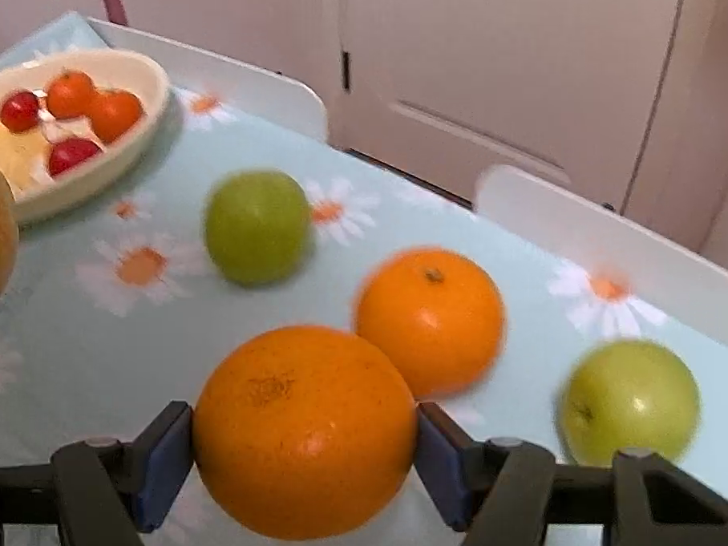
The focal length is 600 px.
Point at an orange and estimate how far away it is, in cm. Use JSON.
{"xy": [305, 431], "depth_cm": 11.8}
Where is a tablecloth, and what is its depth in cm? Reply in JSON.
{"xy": [100, 333], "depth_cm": 27.0}
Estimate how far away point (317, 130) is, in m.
0.355
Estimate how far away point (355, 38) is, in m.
1.389
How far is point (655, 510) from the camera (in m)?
0.075
